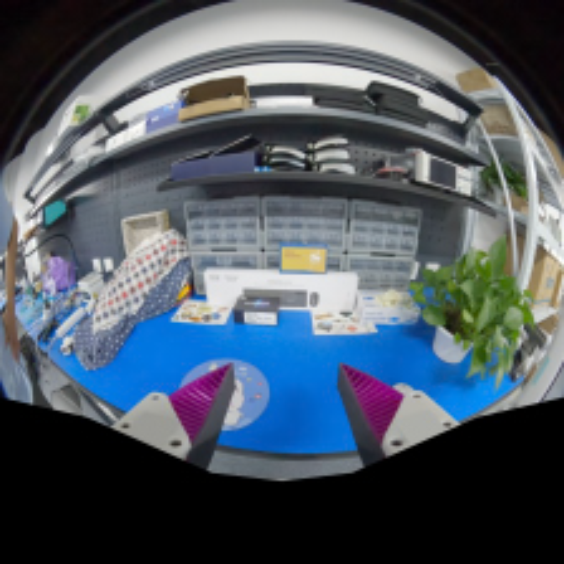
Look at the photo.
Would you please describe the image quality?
Brightly lit, slightly soft, with strong fisheye distortion.
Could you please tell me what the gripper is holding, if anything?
Nothing; it is open and empty.
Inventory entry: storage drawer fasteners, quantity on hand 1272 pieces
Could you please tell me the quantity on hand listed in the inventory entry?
The quantity on hand is 1272 pieces.
I need to know which of the spot at (101, 341) and the spot at (273, 132) is farther from the camera.
The spot at (273, 132) is the more distant one.
From the camera's point of view, which is nearer: the spot at (333, 207) or the blue mat near (303, 358)?
The closer one is the blue mat near (303, 358).
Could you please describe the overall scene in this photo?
The photo shows a workbench with a bright blue surface, with a leafy green potted plant on the right and a patterned cloth item on the left. Behind it are clear storage drawers, some boxes and dark shelves holding assorted items. Two gripper fingers with magenta ridged sections reach in from the bottom.
How long would a straight line from the blue mat near (303, 358) to the spot at (265, 129) be?
Straight line: 81.7 cm.
how far away is the spot at (265, 129) from the camera in this shot
Around 70.8 cm.
